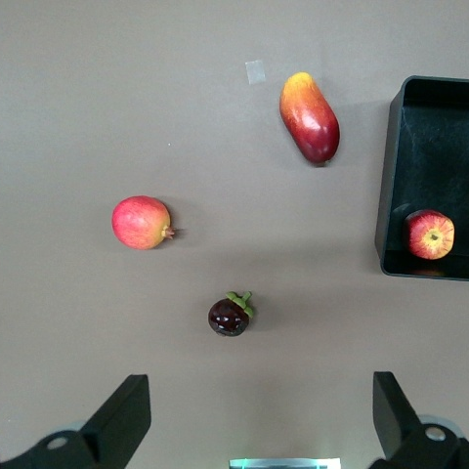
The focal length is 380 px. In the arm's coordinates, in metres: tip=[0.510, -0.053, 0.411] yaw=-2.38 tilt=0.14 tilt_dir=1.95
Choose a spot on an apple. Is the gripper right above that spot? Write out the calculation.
Apple: at (428, 229)
Spot straight below the gripper: (295, 218)
Offset right in the image: about 0.181 m
Offset up in the image: about -0.006 m
Image right, in the arm's axes = (cos(yaw), sin(yaw)) = (cos(-2.38), sin(-2.38)) = (-0.724, -0.690)
Image up, in the arm's axes = (-sin(yaw), cos(yaw)) = (0.690, -0.724)
Move = offset right * image right + offset up * image up = 0.181 * (-0.724, -0.690) + (-0.006) * (0.690, -0.724) = (-0.135, -0.121) m
New position = tip + move = (0.510, -0.053) + (-0.135, -0.121) = (0.375, -0.174) m
Distance to move = sqrt((-0.135)^2 + (-0.121)^2) = 0.181 m
Lined up (within 0.02 m)? 0.181 >= 0.02, so no
